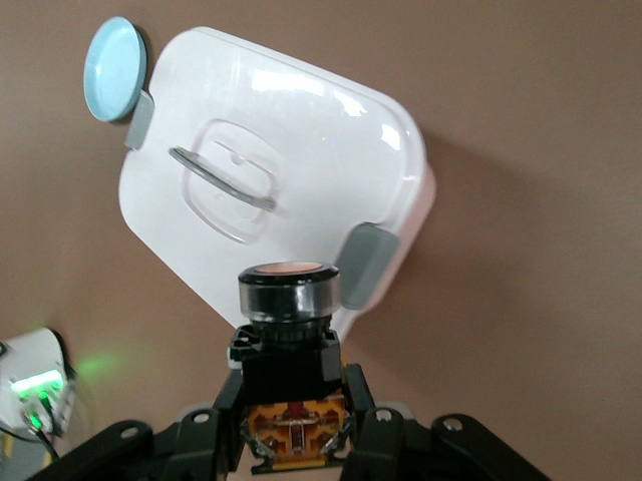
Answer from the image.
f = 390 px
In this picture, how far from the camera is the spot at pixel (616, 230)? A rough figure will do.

33 cm

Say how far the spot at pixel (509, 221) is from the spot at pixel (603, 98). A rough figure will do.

13 cm

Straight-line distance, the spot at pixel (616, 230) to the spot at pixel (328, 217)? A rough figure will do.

25 cm

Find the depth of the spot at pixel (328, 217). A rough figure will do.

31 cm

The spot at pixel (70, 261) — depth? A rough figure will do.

81 cm

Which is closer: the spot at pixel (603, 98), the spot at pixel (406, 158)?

the spot at pixel (406, 158)

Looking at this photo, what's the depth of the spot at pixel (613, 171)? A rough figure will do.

33 cm

